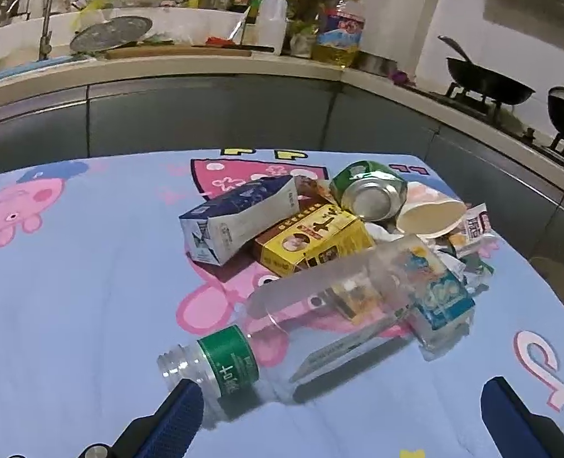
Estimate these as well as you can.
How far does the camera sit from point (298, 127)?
105.0 cm
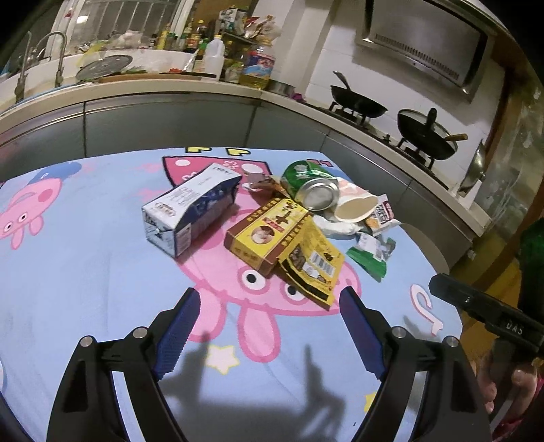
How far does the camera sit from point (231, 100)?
72.9 cm
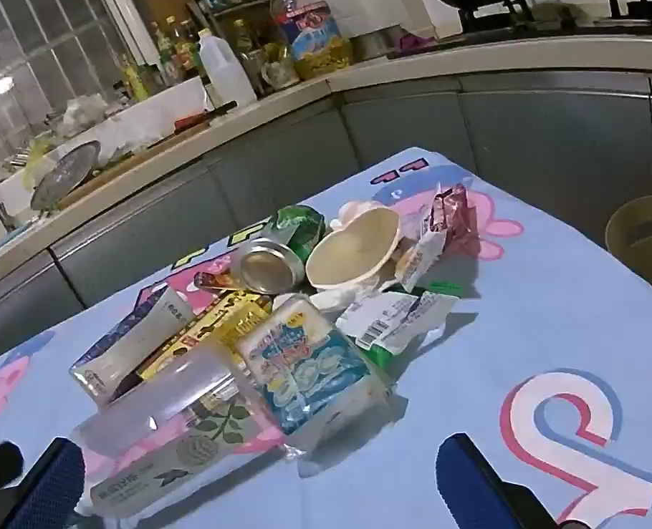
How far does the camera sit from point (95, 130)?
120.6 cm
